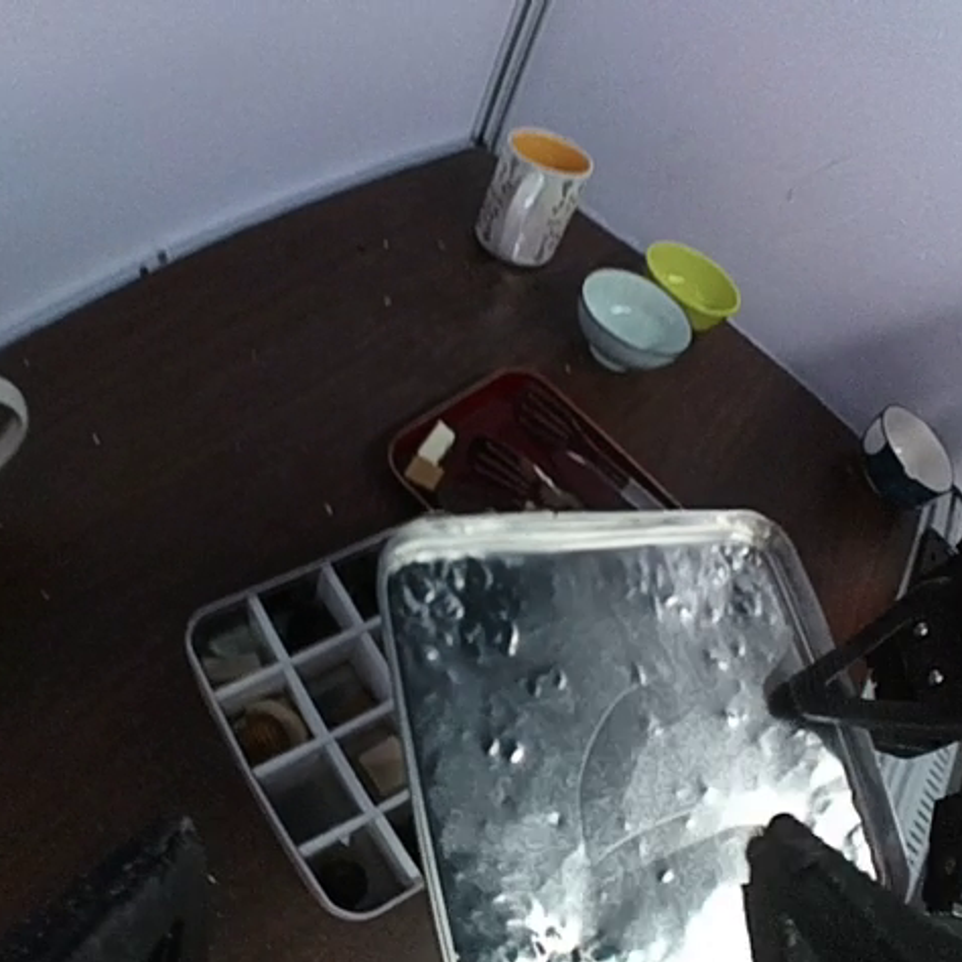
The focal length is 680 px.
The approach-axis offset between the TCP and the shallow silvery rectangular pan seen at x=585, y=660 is 12 cm.
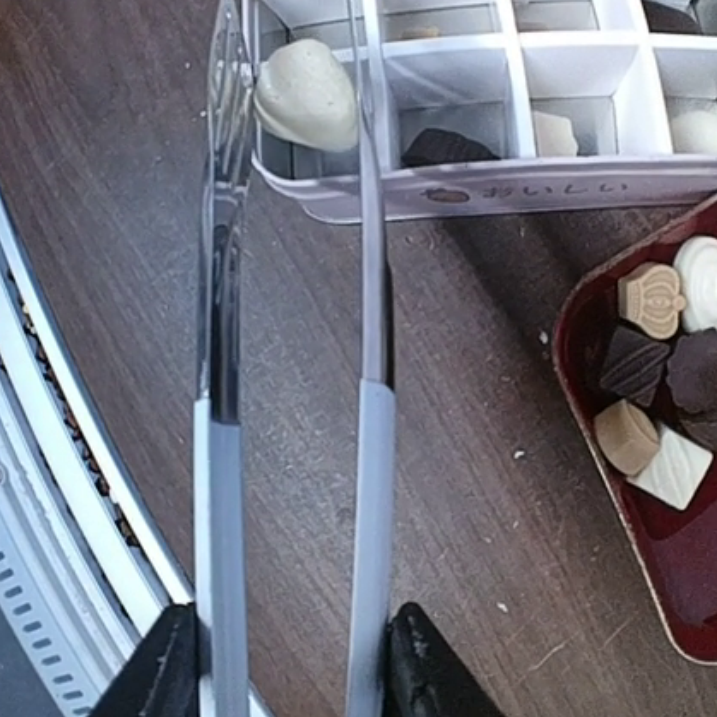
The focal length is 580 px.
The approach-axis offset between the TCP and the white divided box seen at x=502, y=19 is 13 cm.
